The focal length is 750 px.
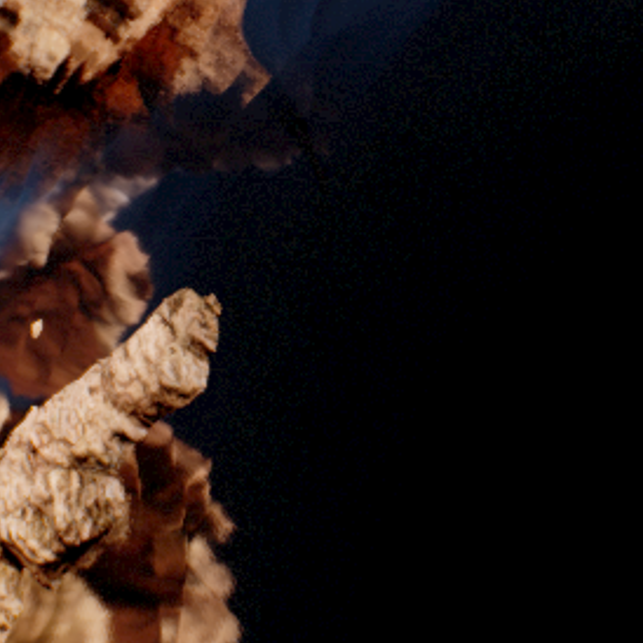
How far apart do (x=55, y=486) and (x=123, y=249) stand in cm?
567

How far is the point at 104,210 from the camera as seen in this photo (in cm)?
1832

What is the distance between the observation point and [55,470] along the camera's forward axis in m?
13.3

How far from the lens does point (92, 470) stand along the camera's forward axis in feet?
44.6

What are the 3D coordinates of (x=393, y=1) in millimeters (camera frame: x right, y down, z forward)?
(1395, -6192, 13662)

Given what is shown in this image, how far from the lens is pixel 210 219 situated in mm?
14873

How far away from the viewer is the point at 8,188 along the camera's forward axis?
77.9 feet

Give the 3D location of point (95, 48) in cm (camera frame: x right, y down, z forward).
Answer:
(-742, -916, 2433)

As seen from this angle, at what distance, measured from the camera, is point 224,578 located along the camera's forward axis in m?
10.7

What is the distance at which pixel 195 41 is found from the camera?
62.6ft

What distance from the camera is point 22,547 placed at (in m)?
13.2

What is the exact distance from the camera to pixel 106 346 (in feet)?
50.8

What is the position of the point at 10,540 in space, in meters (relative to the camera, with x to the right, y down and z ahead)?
(-5.09, 3.50, 13.37)
